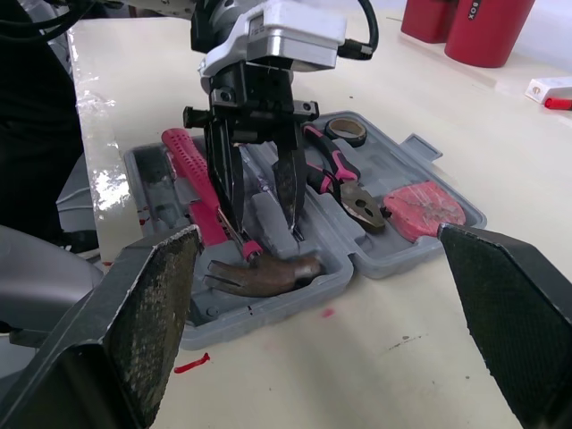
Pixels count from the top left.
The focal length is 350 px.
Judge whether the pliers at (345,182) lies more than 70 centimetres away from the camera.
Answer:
No.
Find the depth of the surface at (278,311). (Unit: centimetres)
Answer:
20.4 centimetres.
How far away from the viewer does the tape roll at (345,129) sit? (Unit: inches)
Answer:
14.6 inches.
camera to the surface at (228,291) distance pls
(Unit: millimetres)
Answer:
215 millimetres.
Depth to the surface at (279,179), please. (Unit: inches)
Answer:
10.5 inches.
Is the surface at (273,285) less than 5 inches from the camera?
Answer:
No.
